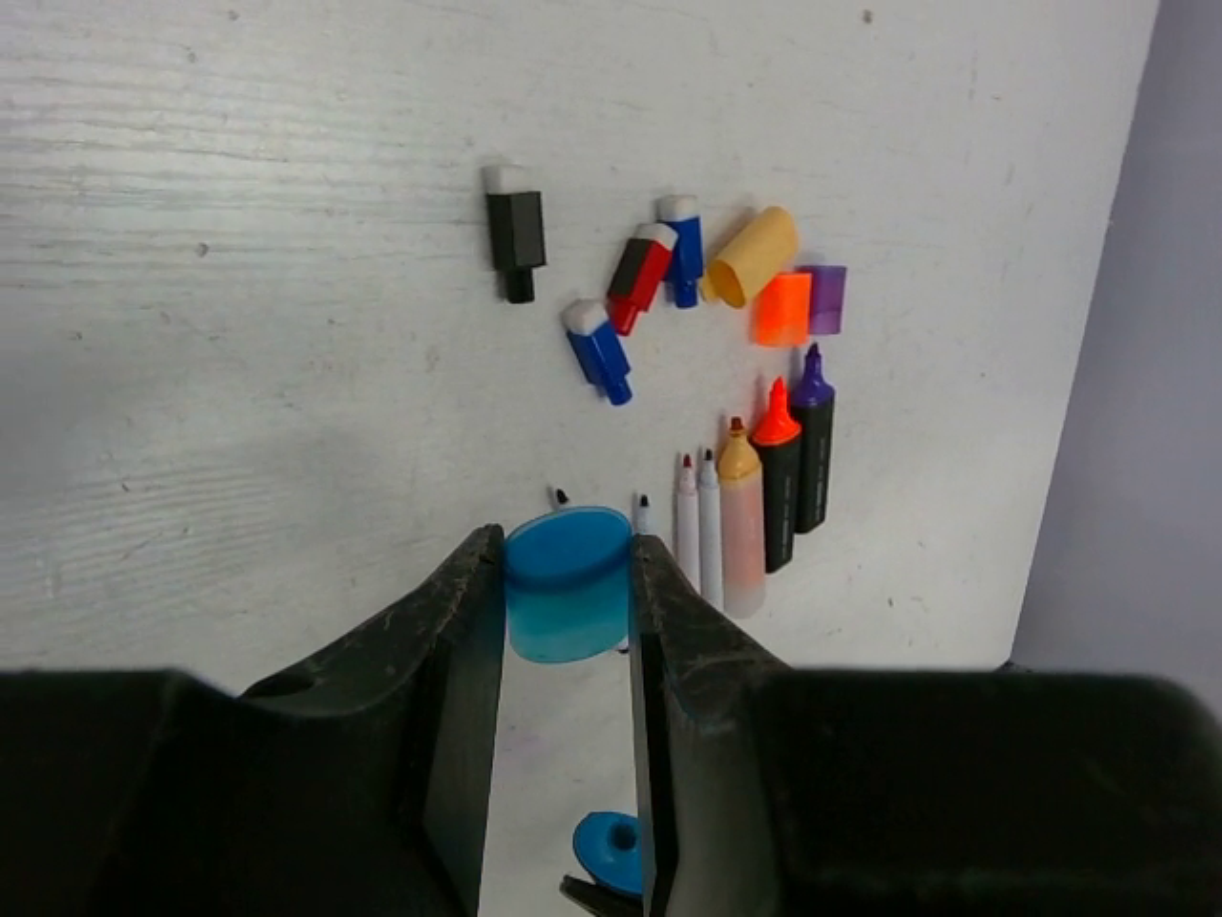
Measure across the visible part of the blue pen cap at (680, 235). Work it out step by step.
Real span ≈ 4.0 cm
Opposite edges: (676, 195), (689, 307)
Apparent span = √((689 - 676)² + (307 - 195)²) = 113 px
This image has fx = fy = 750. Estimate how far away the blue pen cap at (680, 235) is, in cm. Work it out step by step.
Depth = focal length · real span / apparent span = 750 · 4.0 / 113 = 26.5 cm
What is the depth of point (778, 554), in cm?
36.8
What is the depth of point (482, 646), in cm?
11.0
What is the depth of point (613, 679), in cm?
32.9
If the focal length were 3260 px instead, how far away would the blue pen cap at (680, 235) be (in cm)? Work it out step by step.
Depth = focal length · real span / apparent span = 3260 · 4.0 / 113 = 115.4 cm
